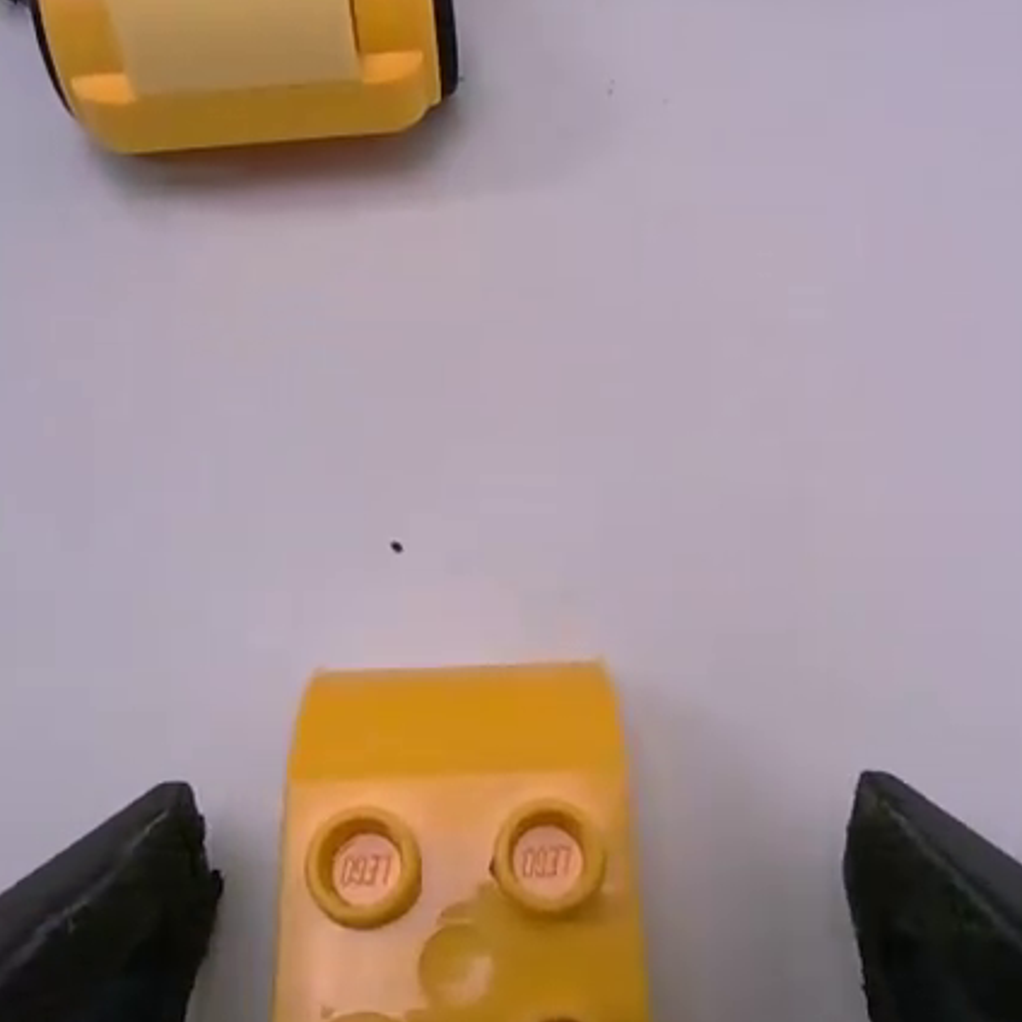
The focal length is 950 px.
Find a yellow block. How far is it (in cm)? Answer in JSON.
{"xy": [456, 885], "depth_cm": 7.9}
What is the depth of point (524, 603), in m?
0.12
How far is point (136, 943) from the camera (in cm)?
7.8
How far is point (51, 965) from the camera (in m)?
0.07
